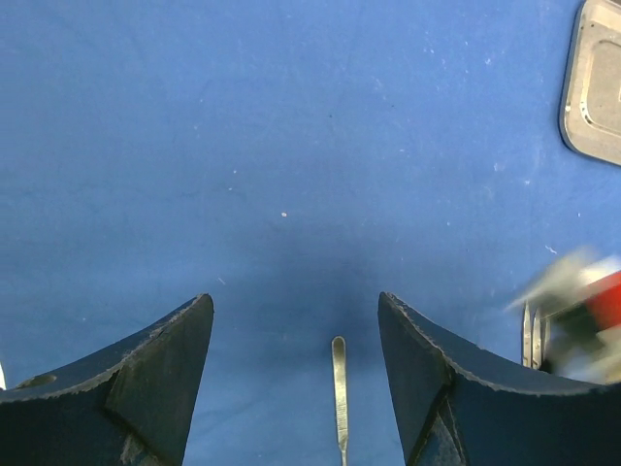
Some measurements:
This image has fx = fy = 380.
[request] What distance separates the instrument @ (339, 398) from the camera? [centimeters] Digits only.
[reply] 31.5
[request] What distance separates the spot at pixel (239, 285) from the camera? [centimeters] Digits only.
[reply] 28.1
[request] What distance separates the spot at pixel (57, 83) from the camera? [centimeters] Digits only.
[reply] 24.0
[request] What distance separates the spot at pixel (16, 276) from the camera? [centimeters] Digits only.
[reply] 23.6
